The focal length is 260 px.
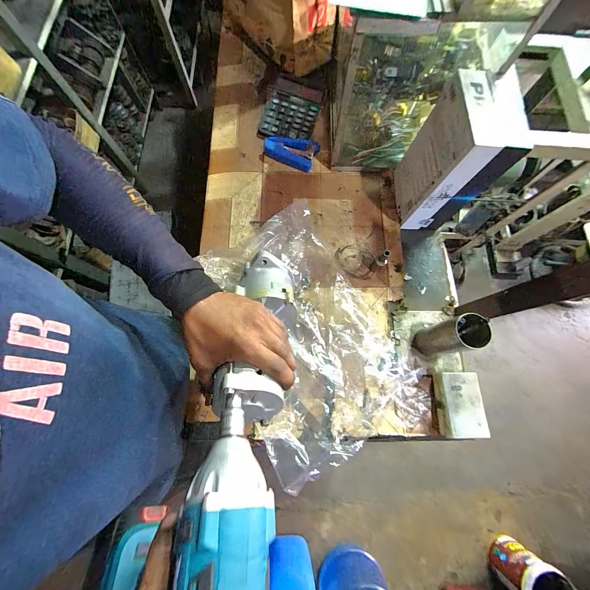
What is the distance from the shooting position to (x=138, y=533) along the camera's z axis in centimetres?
25.2

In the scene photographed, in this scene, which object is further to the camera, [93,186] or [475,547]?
[475,547]

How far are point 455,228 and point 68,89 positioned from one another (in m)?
1.707

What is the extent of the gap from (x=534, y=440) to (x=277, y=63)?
6.142 feet

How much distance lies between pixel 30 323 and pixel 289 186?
0.488 m

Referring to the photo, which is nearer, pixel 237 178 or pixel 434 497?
pixel 237 178

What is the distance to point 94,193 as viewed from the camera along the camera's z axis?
269 mm

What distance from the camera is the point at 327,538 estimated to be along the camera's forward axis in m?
1.180

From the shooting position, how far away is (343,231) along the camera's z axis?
539mm

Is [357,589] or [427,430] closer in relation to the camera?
[427,430]

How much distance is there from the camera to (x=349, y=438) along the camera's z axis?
425mm

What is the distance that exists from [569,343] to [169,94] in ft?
9.437

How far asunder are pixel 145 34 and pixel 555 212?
2.325 m

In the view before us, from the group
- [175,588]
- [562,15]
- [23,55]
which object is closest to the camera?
[175,588]

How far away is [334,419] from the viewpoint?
431mm

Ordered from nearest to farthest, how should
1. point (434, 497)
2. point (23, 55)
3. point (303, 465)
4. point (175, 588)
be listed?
point (175, 588) < point (303, 465) < point (23, 55) < point (434, 497)

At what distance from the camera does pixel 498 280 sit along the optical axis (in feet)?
5.048

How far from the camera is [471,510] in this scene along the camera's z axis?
1.253 meters

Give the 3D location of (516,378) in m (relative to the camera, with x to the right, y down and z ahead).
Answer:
(1.143, 0.432, 1.335)

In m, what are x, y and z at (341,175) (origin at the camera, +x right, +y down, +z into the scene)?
(0.102, -0.265, 0.573)

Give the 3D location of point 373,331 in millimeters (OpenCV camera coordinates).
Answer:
(143, 66, 472)

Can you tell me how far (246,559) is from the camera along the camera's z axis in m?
0.156

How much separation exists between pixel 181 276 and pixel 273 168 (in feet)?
1.290
